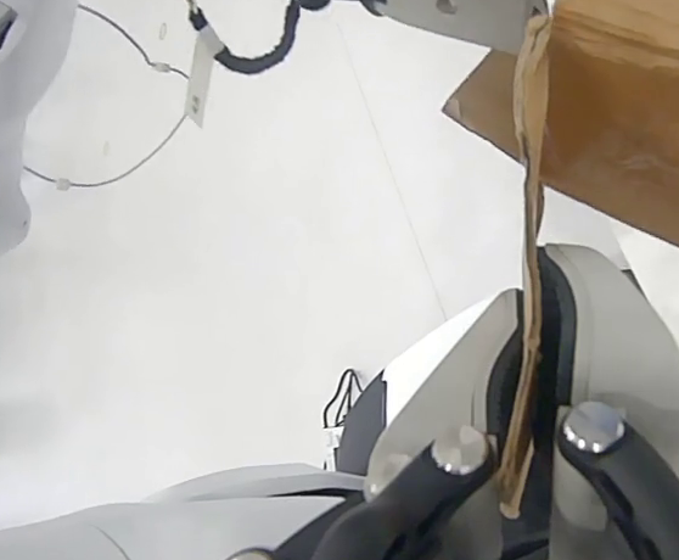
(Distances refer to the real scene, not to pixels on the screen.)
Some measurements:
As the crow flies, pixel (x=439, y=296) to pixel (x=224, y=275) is 3.6 ft.
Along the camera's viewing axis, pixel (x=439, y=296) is 4.6 ft out.
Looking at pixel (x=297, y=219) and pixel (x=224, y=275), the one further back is pixel (x=224, y=275).
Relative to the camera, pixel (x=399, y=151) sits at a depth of 5.1 ft.
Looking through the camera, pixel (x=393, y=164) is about 5.2 ft away.
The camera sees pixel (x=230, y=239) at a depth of 7.5 ft.
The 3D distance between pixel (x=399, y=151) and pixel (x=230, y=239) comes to 3.0 ft.
